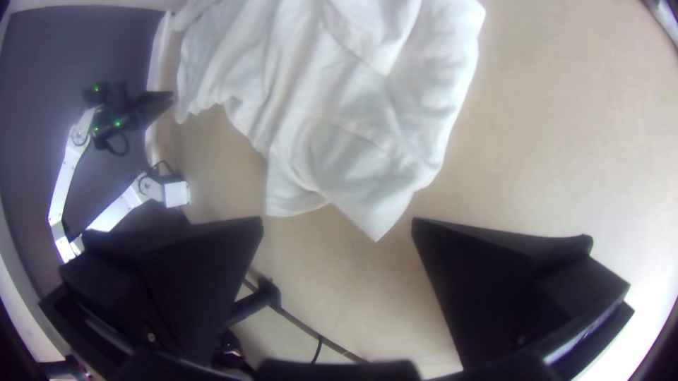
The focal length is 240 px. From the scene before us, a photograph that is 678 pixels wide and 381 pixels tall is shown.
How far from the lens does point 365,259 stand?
21.8 centimetres

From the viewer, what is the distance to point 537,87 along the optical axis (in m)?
0.121

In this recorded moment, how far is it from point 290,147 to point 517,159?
197 millimetres

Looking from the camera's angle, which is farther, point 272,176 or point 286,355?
point 286,355

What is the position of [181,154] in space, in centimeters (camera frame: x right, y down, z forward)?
(-36.5, -1.7, 47.7)

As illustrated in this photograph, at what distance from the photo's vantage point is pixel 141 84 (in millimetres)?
1011

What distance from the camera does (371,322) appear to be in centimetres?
22.0

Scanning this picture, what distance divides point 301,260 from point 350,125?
17.0cm

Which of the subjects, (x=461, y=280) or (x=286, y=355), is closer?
(x=461, y=280)

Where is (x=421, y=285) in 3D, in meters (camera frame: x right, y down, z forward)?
(0.073, 0.109, 0.186)

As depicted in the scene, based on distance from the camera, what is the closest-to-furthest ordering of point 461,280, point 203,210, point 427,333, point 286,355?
1. point 461,280
2. point 427,333
3. point 286,355
4. point 203,210

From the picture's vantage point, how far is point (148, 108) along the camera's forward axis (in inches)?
14.21

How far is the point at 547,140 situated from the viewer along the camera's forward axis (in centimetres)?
12.1

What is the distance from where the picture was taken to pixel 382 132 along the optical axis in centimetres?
18.5

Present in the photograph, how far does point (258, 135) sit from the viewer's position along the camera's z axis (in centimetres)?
26.4

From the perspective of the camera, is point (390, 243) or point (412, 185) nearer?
point (412, 185)

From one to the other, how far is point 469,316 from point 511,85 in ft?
0.492

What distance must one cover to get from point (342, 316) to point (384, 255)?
110 mm

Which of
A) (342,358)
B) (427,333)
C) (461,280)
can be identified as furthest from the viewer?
(342,358)

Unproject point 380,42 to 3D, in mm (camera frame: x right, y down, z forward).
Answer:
(33, -96, 177)

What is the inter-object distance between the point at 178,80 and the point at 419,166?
1.735 feet

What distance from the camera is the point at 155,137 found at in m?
0.619

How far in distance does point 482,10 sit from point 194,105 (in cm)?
42.3
